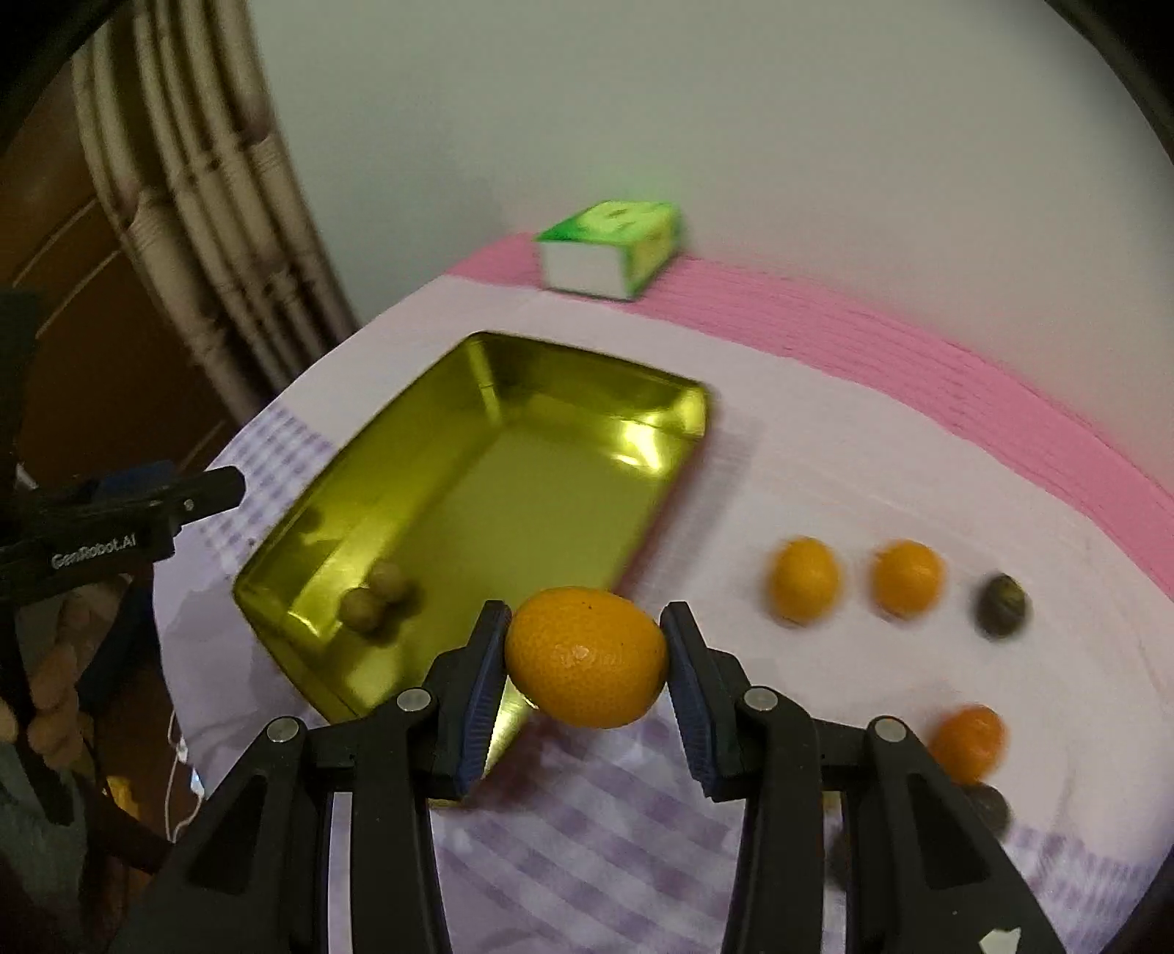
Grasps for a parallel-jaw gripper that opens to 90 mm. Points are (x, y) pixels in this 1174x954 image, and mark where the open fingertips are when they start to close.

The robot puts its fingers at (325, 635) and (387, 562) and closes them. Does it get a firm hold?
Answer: No

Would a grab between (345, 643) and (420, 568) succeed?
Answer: Yes

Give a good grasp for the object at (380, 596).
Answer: [[362, 580], [400, 629]]

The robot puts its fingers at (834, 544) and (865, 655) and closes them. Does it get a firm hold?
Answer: No

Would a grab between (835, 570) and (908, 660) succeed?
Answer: No

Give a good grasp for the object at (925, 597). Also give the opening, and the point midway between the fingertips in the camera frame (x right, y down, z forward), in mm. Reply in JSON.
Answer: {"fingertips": [[861, 547], [933, 633]], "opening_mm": 63, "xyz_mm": [164, 48, 192]}

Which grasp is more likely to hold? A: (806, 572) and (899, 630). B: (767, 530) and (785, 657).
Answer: B

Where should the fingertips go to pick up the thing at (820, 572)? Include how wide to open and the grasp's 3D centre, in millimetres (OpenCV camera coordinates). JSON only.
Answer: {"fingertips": [[752, 558], [847, 623]], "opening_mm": 60, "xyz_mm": [106, 45, 202]}

